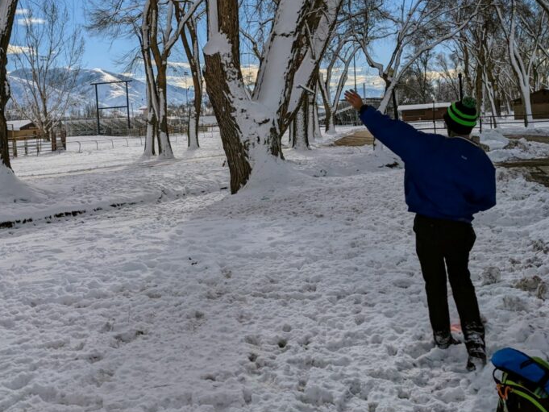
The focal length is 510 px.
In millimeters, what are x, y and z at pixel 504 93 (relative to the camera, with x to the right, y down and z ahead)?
(28597, -14050, 62755)

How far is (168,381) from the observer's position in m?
3.21

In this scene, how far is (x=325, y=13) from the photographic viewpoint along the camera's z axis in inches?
530

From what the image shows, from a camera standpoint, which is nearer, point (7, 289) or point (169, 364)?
point (169, 364)

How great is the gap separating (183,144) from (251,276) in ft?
111

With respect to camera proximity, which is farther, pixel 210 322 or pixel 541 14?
pixel 541 14

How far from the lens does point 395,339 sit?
373 cm

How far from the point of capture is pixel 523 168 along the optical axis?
11.8 meters

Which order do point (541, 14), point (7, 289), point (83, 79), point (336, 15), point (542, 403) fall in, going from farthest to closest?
point (83, 79) → point (541, 14) → point (336, 15) → point (7, 289) → point (542, 403)

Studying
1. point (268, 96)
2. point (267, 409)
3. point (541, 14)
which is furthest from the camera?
point (541, 14)

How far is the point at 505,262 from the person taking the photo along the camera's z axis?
5202mm

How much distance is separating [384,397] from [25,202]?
374 inches

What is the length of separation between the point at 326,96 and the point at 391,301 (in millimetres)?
31694

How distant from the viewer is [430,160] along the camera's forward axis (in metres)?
3.20

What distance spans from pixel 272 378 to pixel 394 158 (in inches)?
512

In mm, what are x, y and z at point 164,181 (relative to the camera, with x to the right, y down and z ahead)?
(-2834, -626, 13195)

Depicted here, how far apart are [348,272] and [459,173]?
2265mm

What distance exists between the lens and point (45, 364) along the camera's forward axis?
348 centimetres

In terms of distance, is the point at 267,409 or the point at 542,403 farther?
the point at 267,409

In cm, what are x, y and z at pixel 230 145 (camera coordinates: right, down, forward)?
(-87, -119, 1001)

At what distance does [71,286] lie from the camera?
193 inches

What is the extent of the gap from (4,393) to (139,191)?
30.3 feet

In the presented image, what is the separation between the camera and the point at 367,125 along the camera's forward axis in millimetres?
3408
